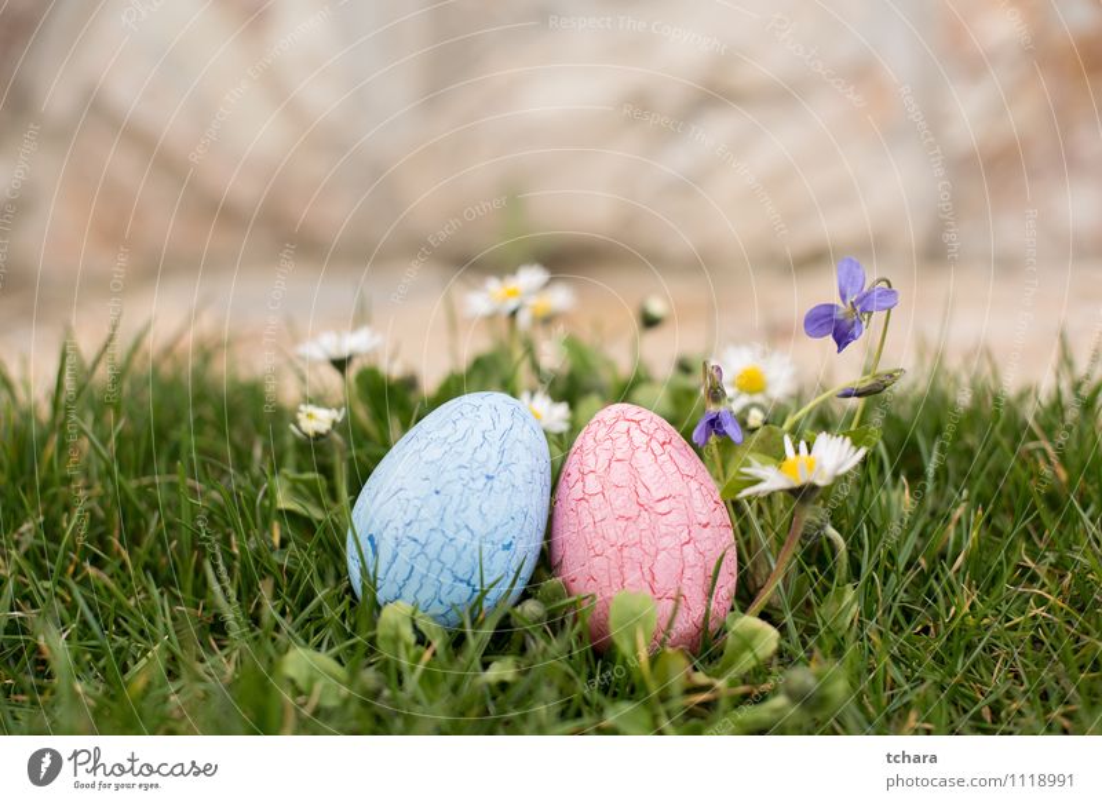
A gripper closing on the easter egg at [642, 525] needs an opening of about 3.2 cm.
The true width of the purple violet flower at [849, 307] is 1.6 cm.
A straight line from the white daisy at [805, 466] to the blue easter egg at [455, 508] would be 6.3 cm long.
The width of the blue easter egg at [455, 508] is 3.3 cm.
